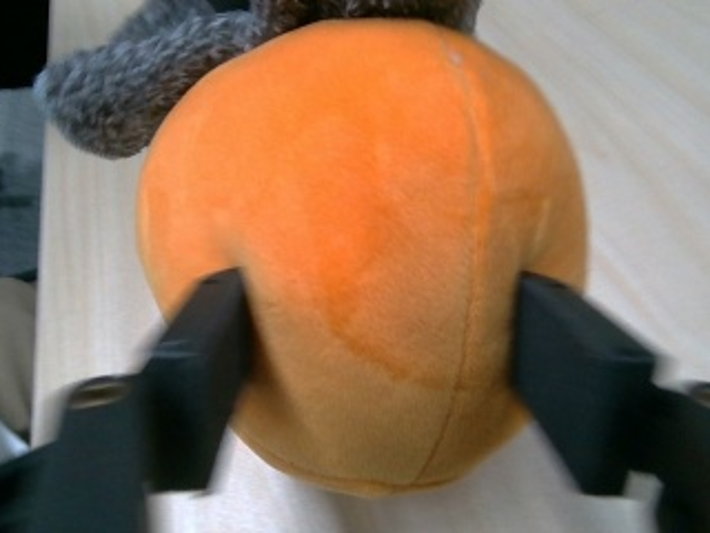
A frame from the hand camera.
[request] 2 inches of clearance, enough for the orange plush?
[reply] No
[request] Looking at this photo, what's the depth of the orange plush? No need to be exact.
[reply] 3 inches
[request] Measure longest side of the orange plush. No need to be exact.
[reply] 4 inches
